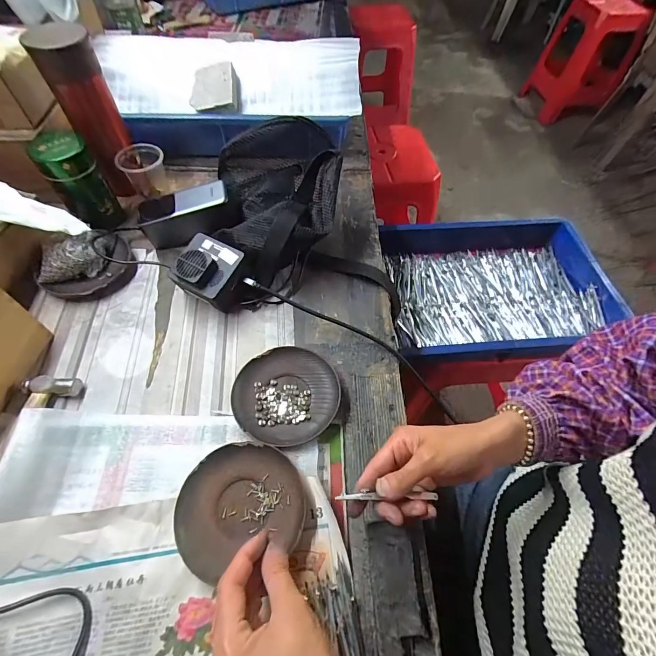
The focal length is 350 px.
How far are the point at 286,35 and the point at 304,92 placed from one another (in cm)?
51.5

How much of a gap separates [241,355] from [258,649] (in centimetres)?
27.9

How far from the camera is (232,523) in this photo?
1.077 feet

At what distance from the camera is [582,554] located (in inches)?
10.93

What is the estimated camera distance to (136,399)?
1.295ft

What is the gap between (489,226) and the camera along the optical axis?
27.50 inches

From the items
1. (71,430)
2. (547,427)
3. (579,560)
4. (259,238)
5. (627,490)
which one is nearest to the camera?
(627,490)

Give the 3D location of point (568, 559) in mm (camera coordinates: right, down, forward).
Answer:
(196, 188, 285)

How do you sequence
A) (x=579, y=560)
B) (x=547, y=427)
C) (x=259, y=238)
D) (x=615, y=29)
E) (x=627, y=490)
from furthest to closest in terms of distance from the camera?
(x=615, y=29)
(x=259, y=238)
(x=547, y=427)
(x=579, y=560)
(x=627, y=490)

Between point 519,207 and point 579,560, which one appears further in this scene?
point 519,207

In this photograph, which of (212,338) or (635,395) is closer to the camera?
(635,395)

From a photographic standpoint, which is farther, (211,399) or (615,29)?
(615,29)

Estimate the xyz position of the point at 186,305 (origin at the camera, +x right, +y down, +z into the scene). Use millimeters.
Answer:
(-190, -30, 470)

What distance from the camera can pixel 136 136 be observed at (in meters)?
0.565

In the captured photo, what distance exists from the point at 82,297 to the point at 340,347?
337 mm

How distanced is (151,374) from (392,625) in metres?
0.345

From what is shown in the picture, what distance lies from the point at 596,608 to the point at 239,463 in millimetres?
301

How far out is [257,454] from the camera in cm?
35.5

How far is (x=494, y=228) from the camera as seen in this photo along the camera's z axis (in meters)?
0.703

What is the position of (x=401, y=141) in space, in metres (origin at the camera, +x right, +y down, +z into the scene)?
(0.201, -0.506, 0.950)

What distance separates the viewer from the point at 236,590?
24.1 centimetres

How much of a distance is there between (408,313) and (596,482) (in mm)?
368

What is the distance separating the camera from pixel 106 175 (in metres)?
0.538
